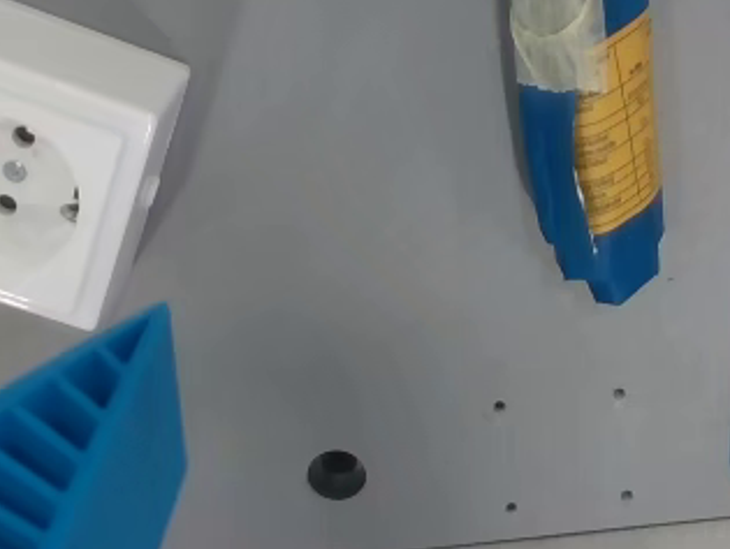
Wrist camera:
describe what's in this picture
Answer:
A grey surface with a few small holes and a larger dark round hole, a white power socket at the left, a blue ribbed wedge-shaped piece at the lower left, and a blue package with a yellow-orange printed label and some tape at the upper right.
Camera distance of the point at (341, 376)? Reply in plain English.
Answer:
Measured from the camera, the point at (341, 376) is 418 mm away.
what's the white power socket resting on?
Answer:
The white power socket is resting on a flat grey surface.
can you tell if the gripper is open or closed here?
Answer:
No, only a blue ribbed piece that looks like a gripper finger shows at the lower left, so it's not clear whether the gripper is open or closed.
